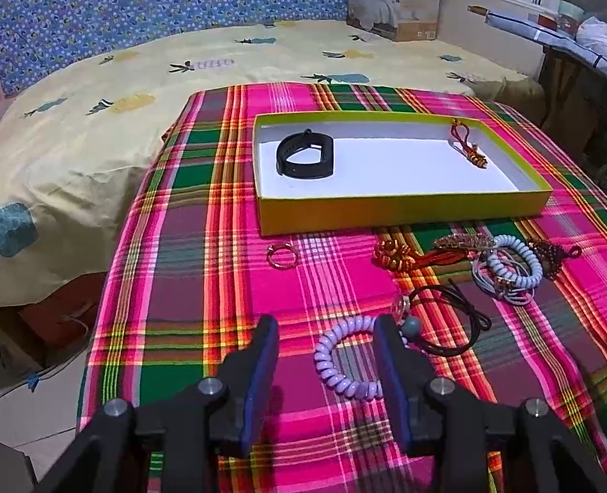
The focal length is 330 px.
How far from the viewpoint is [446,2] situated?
1.151 m

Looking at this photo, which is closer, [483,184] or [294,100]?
[483,184]

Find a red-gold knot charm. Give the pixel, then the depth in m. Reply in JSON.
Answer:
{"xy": [410, 257], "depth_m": 0.224}

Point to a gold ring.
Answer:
(282,255)

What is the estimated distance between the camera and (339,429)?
0.143 meters

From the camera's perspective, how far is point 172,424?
0.208 feet

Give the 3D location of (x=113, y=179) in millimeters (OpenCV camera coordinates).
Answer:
(-306, -105, 449)

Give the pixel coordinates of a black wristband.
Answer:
[305,155]

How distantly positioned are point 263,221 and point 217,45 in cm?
111.9

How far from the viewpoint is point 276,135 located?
0.331 metres

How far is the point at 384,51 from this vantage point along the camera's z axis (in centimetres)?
103.7

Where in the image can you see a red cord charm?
(469, 147)

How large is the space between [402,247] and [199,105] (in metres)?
0.353

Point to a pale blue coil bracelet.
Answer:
(514, 268)

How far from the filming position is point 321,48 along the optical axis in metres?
0.997

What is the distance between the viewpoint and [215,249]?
0.226 m

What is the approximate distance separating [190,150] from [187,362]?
0.232m

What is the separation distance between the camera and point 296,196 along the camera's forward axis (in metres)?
0.267

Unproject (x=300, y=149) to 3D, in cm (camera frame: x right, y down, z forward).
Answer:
(-0.4, -9.9, 32.2)

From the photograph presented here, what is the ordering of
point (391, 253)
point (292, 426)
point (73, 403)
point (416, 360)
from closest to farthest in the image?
point (416, 360), point (292, 426), point (391, 253), point (73, 403)

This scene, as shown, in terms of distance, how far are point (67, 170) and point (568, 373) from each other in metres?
0.666

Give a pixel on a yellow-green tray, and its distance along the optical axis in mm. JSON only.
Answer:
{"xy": [398, 210], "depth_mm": 233}
